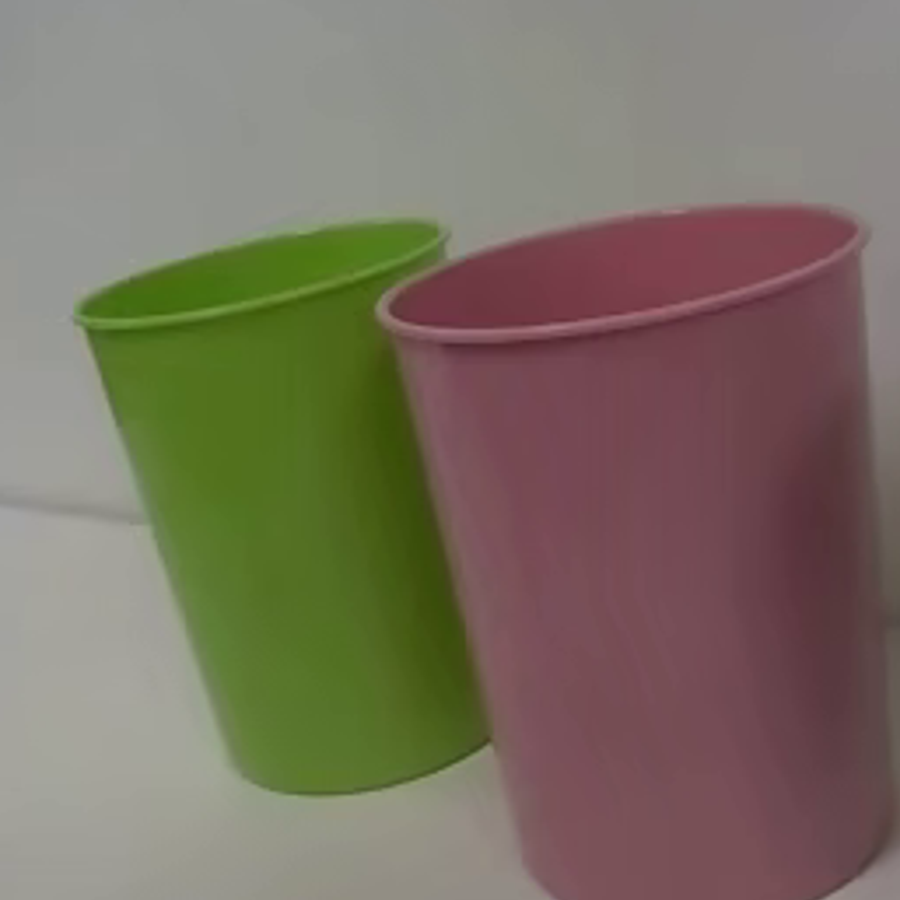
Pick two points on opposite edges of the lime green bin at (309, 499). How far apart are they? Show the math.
Physical size ~ 26.6 cm
Opposite edges: (256, 241), (335, 792)
Apparent size = sqrt((335 - 256)**2 + (792 - 241)**2) = 557 px
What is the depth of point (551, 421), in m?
0.41
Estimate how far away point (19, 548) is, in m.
1.02
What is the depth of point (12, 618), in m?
0.88
